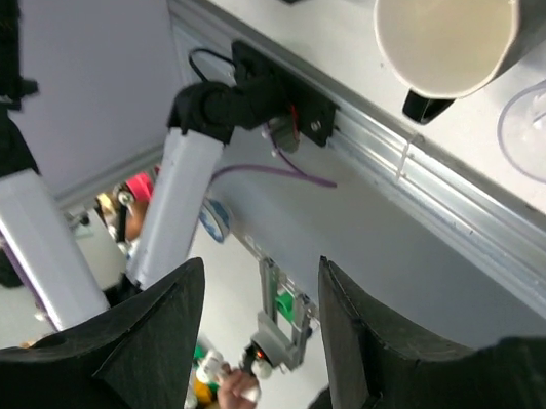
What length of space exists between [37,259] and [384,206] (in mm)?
391

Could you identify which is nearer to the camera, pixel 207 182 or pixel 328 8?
pixel 328 8

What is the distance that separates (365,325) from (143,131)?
31.42 inches

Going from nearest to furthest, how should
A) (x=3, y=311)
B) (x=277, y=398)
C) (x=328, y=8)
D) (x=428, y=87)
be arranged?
(x=428, y=87)
(x=328, y=8)
(x=277, y=398)
(x=3, y=311)

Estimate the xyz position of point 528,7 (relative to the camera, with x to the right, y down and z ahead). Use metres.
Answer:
(0.115, -0.089, 0.182)

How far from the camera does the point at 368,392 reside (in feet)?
0.214

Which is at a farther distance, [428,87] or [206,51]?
[206,51]

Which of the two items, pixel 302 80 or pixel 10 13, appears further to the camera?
pixel 302 80

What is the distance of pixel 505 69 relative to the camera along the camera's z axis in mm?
205

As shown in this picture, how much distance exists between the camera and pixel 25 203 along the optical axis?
0.383 meters

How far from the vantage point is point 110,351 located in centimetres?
6.8

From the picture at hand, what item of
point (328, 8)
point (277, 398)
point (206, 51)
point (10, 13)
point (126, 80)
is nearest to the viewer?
point (10, 13)

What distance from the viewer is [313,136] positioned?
534 mm

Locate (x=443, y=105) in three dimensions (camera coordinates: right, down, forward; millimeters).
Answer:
(119, -69, 280)

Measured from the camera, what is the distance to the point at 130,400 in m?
0.074

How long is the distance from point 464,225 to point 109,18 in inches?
23.62

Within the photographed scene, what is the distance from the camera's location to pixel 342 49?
0.429 meters

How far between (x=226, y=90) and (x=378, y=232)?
26.7cm

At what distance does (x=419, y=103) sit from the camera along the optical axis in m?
0.260

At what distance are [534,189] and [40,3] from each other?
65.0 centimetres

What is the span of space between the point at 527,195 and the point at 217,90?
34.0 cm

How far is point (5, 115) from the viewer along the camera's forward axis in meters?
0.363

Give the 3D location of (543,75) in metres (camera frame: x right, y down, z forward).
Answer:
(0.193, -0.092, 0.286)
